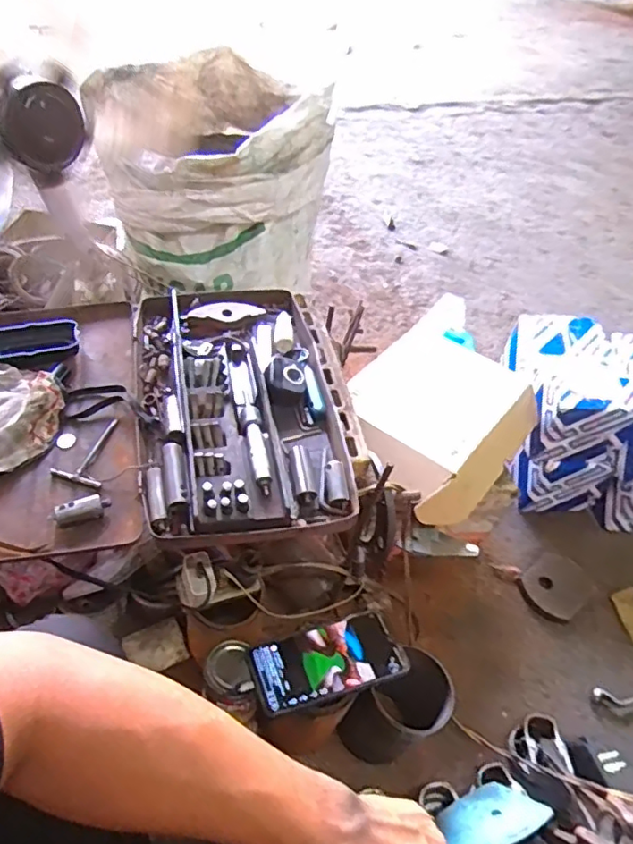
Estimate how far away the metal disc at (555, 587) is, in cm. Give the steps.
Opposite edges: (531, 563), (580, 611)
True size ≈ 11.1 cm
Size in the image = √((580 - 531)² + (611 - 563)²) = 69 px
Focal length ≈ 590 px
Distance = focal length · true size / size in the image = 590 · 11.1 / 69 = 94.9 cm
